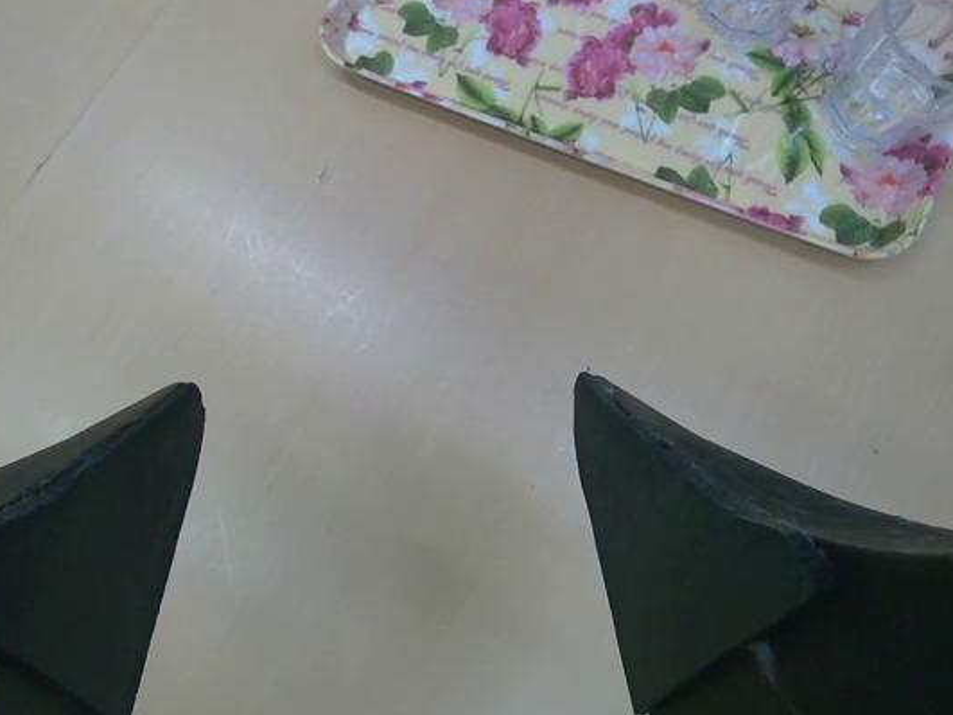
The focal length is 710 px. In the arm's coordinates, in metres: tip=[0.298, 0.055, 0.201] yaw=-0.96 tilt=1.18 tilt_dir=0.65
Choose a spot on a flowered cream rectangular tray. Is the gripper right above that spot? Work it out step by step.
Flowered cream rectangular tray: pixel (472, 6)
Going straight down, the gripper lands at: (445, 463)
Error right in the picture ≈ 0.021 m
Error up in the picture ≈ 0.229 m
Picture right, in the arm's axes = (cos(yaw), sin(yaw)) = (cos(-0.96), sin(-0.96)) = (0.574, -0.819)
Picture up, in the arm's axes = (-sin(yaw), cos(yaw)) = (0.819, 0.574)
Move = error right · picture right + error up · picture up = 0.021 · (0.574, -0.819) + 0.229 · (0.819, 0.574) = (0.200, 0.114) m
New position = tip + move = (0.298, 0.055) + (0.200, 0.114) = (0.498, 0.169) m
Distance to move = √(0.200² + 0.114²) = 0.230 m
Lined up (within 0.02 m)? 0.230 ≥ 0.02, so no
